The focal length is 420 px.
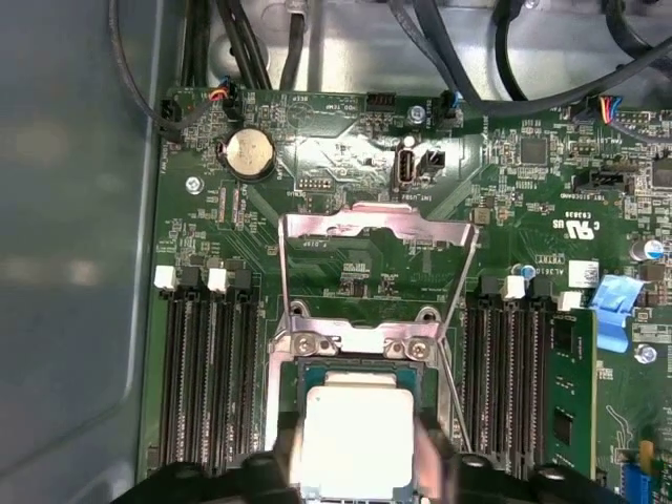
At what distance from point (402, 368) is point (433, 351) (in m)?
0.014

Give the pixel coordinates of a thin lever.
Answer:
[284, 272]

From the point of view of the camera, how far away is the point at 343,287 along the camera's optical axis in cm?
17.6

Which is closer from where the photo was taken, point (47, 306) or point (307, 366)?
point (47, 306)

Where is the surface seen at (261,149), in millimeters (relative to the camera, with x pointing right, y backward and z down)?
(-30, -175, -45)

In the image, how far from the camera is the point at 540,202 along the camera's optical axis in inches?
7.05

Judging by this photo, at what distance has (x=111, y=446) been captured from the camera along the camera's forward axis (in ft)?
0.511

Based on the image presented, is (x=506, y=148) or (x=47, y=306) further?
(x=506, y=148)

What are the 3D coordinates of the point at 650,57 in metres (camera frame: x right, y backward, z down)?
(0.128, -0.166, -0.080)

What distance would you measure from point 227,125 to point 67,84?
6.9cm

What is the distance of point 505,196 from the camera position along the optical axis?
17.9 centimetres

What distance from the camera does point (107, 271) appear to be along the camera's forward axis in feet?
0.484

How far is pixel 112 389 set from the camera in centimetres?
15.5

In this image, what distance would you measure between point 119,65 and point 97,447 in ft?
0.443

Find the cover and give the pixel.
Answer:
(378, 225)

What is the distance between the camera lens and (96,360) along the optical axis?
14.3 cm

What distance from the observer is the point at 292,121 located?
18.1 cm

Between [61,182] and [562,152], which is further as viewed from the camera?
[562,152]

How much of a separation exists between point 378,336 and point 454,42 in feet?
0.473
